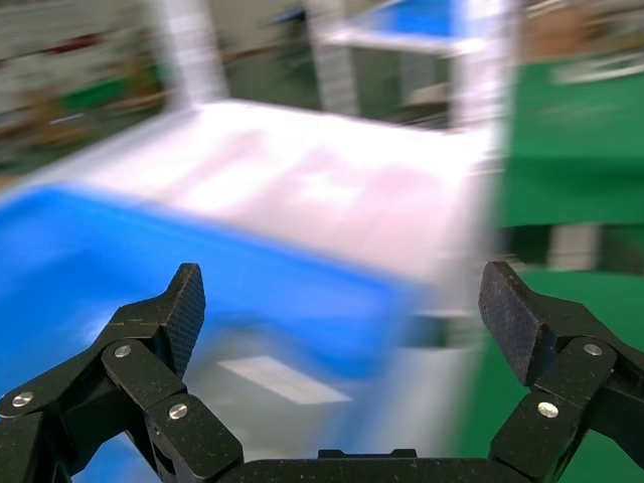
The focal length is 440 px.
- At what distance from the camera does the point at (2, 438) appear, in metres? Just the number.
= 0.080
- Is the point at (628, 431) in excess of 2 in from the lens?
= Yes
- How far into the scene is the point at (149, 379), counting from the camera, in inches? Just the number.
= 3.8
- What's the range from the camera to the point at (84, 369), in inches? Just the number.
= 3.9
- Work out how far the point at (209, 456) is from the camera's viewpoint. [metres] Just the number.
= 0.076
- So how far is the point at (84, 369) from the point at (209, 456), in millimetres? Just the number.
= 44
